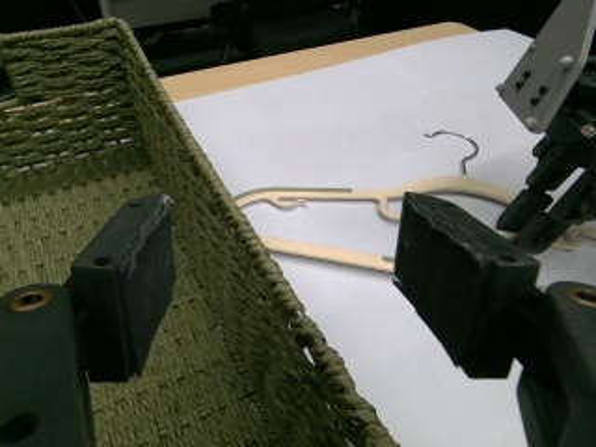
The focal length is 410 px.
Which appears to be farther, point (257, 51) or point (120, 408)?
point (257, 51)

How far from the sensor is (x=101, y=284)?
70mm

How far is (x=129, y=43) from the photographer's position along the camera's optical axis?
0.937 feet

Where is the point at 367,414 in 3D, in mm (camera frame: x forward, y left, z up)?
(115, -19, -54)

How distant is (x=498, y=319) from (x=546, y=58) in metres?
0.24

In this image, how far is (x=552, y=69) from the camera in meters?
0.25

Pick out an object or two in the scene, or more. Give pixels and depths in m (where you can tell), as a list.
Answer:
- hanger (332, 198)
- basket (6, 140): 0.311 m

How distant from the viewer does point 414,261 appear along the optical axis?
0.10 metres

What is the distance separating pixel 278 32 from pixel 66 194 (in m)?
0.97

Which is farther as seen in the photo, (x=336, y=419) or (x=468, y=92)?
(x=468, y=92)

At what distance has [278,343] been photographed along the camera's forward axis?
0.16m

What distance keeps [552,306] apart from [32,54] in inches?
13.80

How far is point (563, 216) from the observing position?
284 mm

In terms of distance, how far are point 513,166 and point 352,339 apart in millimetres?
265

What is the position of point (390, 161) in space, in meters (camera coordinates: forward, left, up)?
(0.402, -0.088, 0.061)

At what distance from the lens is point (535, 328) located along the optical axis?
0.07 m

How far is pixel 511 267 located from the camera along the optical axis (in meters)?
0.08

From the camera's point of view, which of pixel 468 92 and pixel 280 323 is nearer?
pixel 280 323
